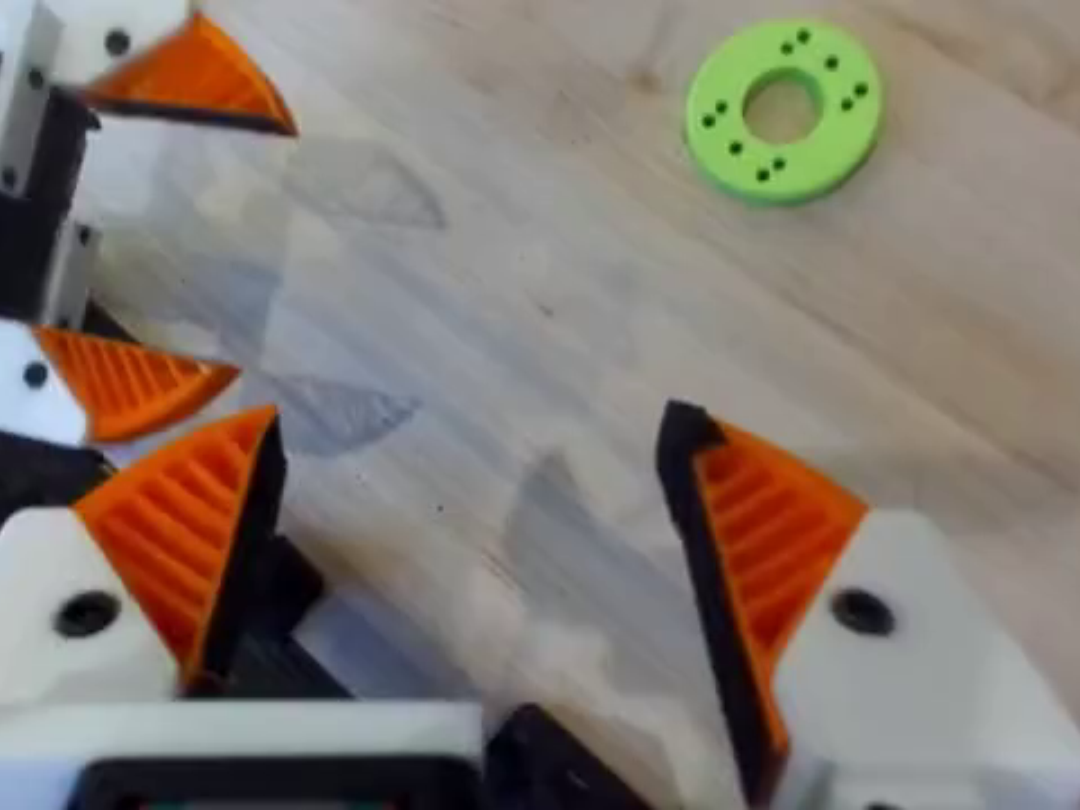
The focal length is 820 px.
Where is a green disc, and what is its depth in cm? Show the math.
Pixel: (808, 52)
Edge pixels: (685, 112), (880, 112)
Apparent size = 880 - 685 = 195 px
True size ≈ 8.8 cm
Depth = focal length * true size / apparent size = 820 * 8.8 / 195 = 37.0 cm
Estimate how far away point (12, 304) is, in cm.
31.6
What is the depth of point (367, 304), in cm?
46.9
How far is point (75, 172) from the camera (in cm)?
32.9
